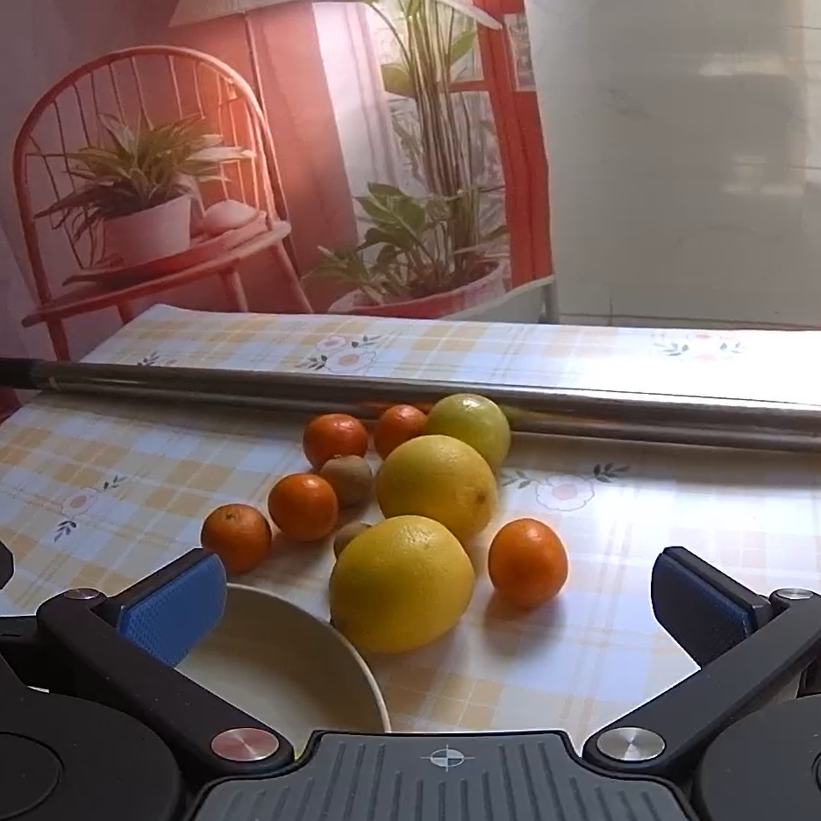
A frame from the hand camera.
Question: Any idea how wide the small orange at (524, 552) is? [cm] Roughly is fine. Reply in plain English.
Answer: Around 4 cm, I'd say.

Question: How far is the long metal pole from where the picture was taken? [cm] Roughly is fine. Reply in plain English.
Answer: About 33 cm.

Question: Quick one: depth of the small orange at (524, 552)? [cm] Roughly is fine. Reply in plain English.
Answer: 27 cm, roughly.

